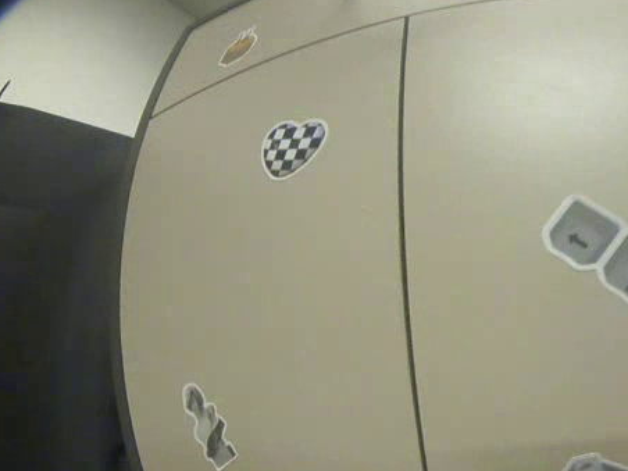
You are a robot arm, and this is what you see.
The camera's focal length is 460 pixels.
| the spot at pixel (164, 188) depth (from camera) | 0.351 m |
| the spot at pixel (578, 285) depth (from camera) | 0.170 m |
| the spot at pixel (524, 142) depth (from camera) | 0.204 m |
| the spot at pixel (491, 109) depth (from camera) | 0.220 m |
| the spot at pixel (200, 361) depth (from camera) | 0.281 m |
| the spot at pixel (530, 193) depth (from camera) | 0.195 m |
